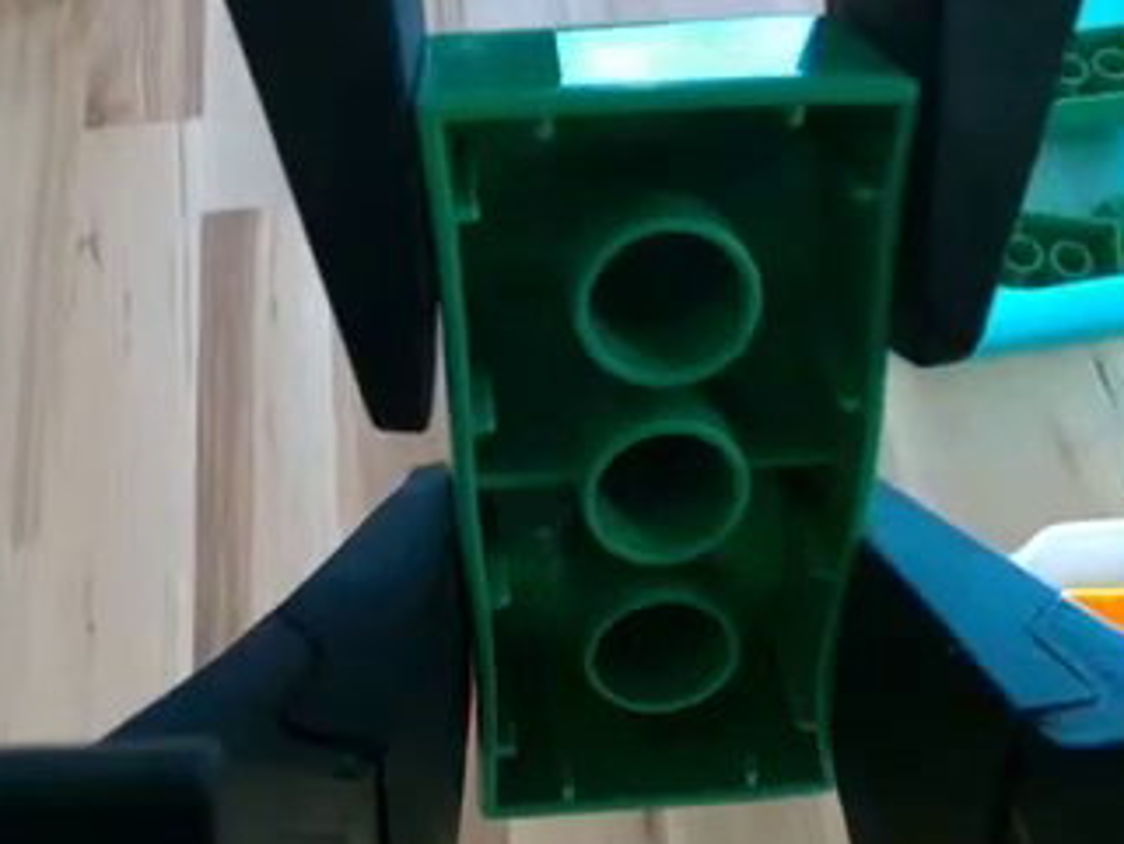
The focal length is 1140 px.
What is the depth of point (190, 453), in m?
0.362
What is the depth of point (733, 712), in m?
0.099
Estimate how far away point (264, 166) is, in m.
0.409
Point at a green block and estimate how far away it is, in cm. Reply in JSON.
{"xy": [660, 159], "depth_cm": 7.9}
